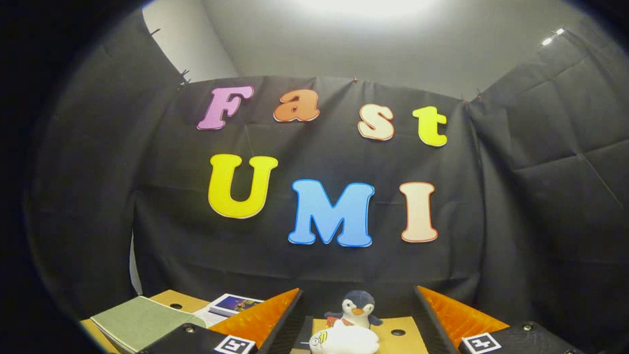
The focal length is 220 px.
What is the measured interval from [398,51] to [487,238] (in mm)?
2202

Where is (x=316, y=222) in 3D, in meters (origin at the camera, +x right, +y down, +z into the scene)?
(0.005, 0.217, 0.909)

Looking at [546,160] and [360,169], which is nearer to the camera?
[546,160]

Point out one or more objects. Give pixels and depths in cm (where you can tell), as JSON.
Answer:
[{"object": "green notebook", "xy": [141, 322]}, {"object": "printed booklet", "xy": [232, 305], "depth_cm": 59.7}, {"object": "penguin plush", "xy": [357, 309], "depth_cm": 52.5}, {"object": "white plush toy", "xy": [344, 344], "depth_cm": 40.3}]

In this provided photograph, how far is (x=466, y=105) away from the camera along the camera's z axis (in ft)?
3.31

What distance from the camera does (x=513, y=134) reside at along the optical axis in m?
0.63

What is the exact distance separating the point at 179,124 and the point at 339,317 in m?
1.33

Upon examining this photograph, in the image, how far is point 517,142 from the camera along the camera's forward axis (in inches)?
23.72

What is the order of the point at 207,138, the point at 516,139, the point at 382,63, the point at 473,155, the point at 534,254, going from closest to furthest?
1. the point at 534,254
2. the point at 516,139
3. the point at 473,155
4. the point at 207,138
5. the point at 382,63

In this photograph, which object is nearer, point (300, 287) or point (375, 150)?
point (300, 287)

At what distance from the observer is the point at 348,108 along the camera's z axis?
3.594 ft

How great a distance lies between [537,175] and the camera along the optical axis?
47.7 cm

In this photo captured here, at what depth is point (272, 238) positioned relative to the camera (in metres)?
0.90

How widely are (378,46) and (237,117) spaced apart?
178.8 cm

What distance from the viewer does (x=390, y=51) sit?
191.1 cm

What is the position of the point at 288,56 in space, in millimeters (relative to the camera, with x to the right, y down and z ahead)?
(-388, -1627, 2243)

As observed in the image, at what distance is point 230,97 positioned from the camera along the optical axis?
1.15m

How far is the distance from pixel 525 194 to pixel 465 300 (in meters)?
0.56
